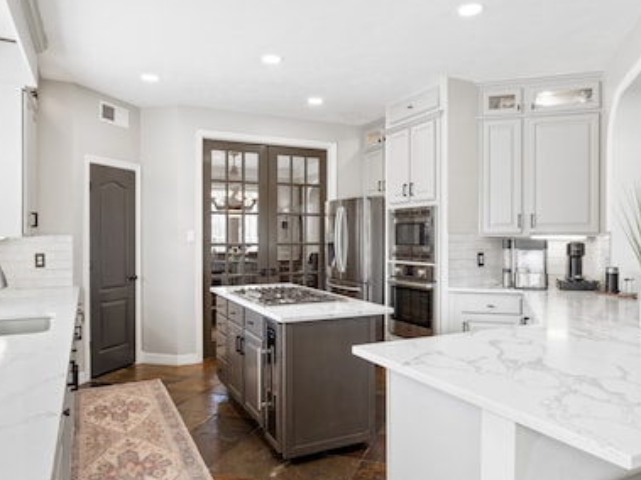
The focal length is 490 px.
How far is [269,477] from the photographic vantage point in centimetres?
254

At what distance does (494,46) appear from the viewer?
129 inches

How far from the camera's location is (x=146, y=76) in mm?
3961

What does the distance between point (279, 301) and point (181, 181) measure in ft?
7.46

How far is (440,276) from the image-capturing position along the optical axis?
4037mm

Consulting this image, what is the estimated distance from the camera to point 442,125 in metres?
4.00

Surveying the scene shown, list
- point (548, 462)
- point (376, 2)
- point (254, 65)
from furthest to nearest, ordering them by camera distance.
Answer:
point (254, 65) → point (376, 2) → point (548, 462)

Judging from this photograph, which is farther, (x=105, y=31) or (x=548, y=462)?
(x=105, y=31)

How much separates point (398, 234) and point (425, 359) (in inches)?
121

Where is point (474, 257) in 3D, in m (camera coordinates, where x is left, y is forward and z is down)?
(-1.31, 4.06, 0.15)

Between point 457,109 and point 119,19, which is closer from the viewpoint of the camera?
point 119,19

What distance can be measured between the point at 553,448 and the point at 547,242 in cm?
327

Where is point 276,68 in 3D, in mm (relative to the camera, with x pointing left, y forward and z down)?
(326, 3735, -1306)

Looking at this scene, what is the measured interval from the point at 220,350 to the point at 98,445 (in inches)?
44.1

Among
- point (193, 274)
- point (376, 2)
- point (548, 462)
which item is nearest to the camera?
point (548, 462)

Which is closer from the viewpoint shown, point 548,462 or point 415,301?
point 548,462

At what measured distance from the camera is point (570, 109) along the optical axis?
3.76 meters

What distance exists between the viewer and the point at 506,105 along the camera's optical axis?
3941 mm

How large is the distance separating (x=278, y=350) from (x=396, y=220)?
219 centimetres

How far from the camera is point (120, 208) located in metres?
4.61

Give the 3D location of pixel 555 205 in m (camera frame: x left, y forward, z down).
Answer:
(-1.86, 3.77, -0.27)

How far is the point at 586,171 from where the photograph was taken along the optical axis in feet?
12.1

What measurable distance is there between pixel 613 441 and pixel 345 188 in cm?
478
